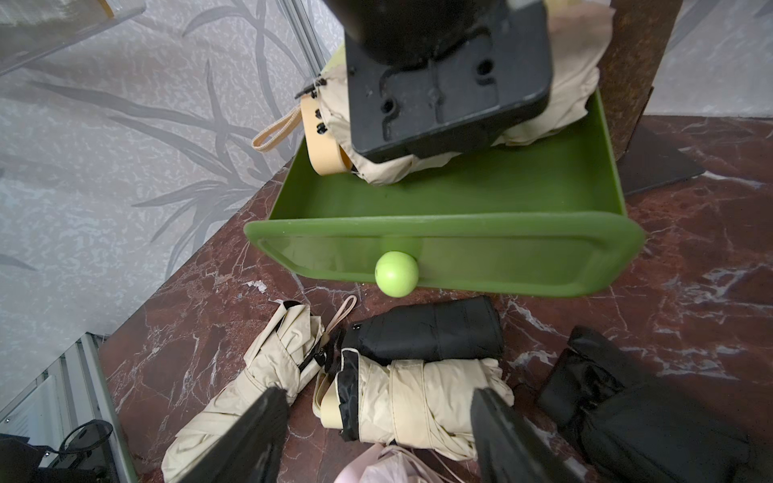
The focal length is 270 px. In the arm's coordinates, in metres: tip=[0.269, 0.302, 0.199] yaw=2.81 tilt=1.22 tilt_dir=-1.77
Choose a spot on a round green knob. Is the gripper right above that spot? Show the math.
Round green knob: pixel (395, 265)
Where the gripper would land: (449, 456)
Error right in the image ≈ 0.006 m (measured in the arm's xy plane; from this camera angle, the point appears left of the landing spot)
Error up in the image ≈ 0.060 m
Image right, in the arm's axes = (cos(yaw), sin(yaw)) = (cos(2.81), sin(2.81)) = (-0.946, 0.326)
Image up, in the arm's axes = (-sin(yaw), cos(yaw)) = (-0.326, -0.946)
Move = error right * image right + error up * image up = 0.006 * (-0.946, 0.326) + 0.060 * (-0.326, -0.946) = (-0.025, -0.055) m
Target = tip + move = (0.269, 0.302) + (-0.025, -0.055) = (0.244, 0.247) m
Length of the move = sqrt((-0.025)^2 + (-0.055)^2) = 0.060 m
Lined up (within 0.02 m)? 0.060 >= 0.02, so no
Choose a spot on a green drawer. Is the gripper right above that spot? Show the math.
Green drawer: pixel (513, 220)
Where the gripper would land: (449, 456)
Error right in the image ≈ 0.059 m
Error up in the image ≈ 0.049 m
Image right, in the arm's axes = (cos(yaw), sin(yaw)) = (cos(2.81), sin(2.81)) = (-0.946, 0.326)
Image up, in the arm's axes = (-sin(yaw), cos(yaw)) = (-0.326, -0.946)
Move = error right * image right + error up * image up = 0.059 * (-0.946, 0.326) + 0.049 * (-0.326, -0.946) = (-0.072, -0.027) m
Target = tip + move = (0.269, 0.302) + (-0.072, -0.027) = (0.197, 0.275) m
Length of the move = sqrt((-0.072)^2 + (-0.027)^2) = 0.077 m
Lined up (within 0.02 m)? 0.077 >= 0.02, so no
